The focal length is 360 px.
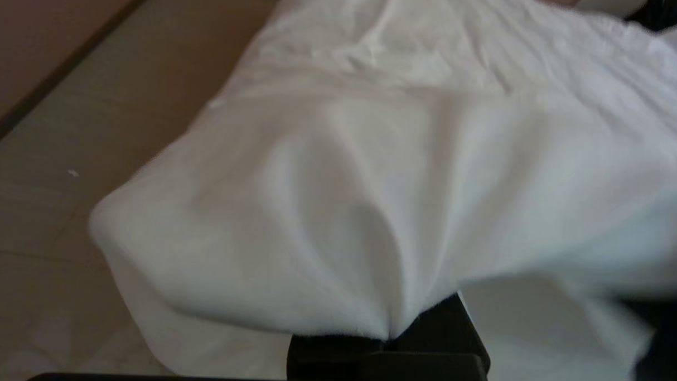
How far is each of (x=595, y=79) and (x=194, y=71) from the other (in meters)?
1.408

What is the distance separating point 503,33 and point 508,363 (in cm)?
92.3

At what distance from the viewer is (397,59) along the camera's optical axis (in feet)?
2.100

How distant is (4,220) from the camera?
86.5cm

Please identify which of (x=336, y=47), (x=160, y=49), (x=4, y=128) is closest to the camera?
(x=336, y=47)

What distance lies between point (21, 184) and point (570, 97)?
1377 mm

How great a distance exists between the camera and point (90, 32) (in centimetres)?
132.9

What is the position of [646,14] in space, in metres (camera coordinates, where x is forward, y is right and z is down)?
(1.887, 1.586, -0.909)

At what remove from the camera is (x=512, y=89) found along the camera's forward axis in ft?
2.368

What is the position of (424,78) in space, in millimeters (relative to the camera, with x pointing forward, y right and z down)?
(618, 145, -189)

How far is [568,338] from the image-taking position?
403 mm

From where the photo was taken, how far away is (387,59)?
63.0 centimetres

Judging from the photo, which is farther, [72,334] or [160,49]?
[160,49]

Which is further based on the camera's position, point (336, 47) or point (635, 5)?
point (635, 5)

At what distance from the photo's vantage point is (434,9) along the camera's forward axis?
0.947 m

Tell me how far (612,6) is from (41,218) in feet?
9.365

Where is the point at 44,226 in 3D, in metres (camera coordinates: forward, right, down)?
(0.883, -0.731, 0.090)

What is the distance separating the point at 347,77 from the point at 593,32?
4.620 feet

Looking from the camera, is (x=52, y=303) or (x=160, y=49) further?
(x=160, y=49)

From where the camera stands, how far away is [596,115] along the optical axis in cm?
82.3

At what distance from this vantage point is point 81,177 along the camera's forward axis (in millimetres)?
1006

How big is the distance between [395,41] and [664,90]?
3.514 ft

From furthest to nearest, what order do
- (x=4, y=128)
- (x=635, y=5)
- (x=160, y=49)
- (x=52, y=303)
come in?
(x=635, y=5) > (x=160, y=49) > (x=4, y=128) > (x=52, y=303)
